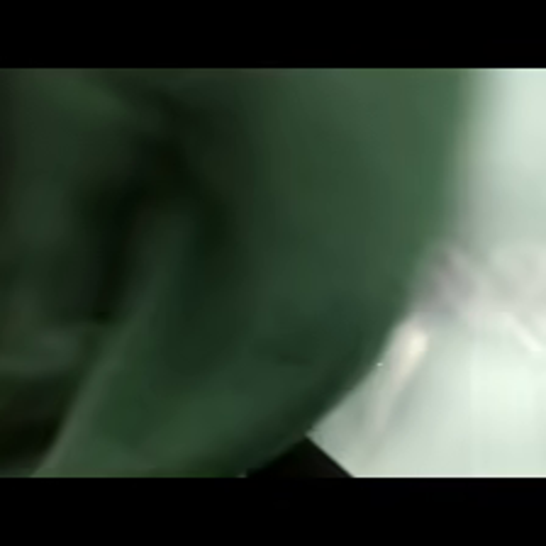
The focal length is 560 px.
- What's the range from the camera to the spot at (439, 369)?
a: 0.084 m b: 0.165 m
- b: 0.165 m
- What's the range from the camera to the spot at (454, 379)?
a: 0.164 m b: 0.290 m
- a: 0.164 m
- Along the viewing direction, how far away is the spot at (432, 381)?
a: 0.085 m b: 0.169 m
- b: 0.169 m
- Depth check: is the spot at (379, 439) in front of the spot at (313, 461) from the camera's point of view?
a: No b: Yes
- a: No
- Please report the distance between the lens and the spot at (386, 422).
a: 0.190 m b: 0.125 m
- a: 0.190 m
